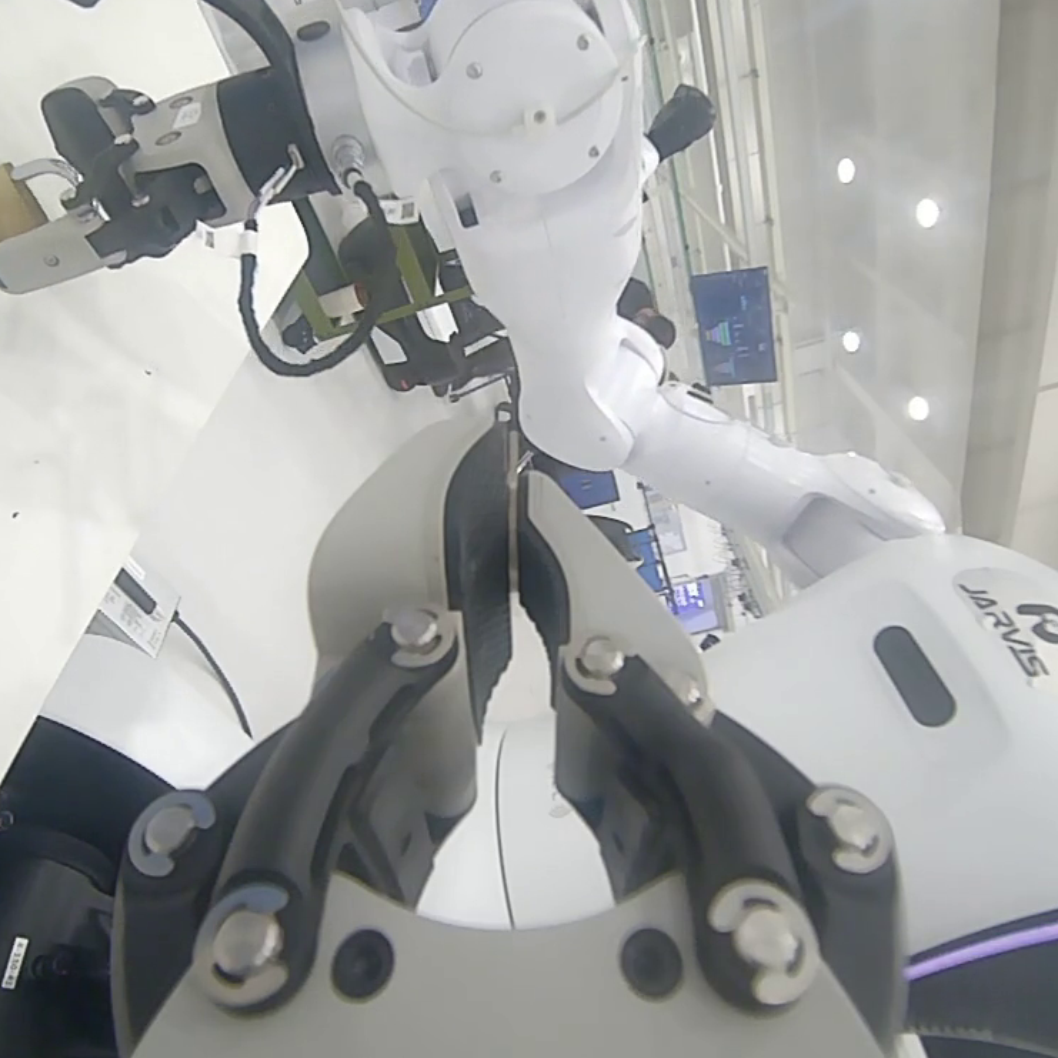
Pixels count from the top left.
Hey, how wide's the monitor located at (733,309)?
509 mm
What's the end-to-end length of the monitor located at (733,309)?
795 mm
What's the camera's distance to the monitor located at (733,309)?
4695 mm
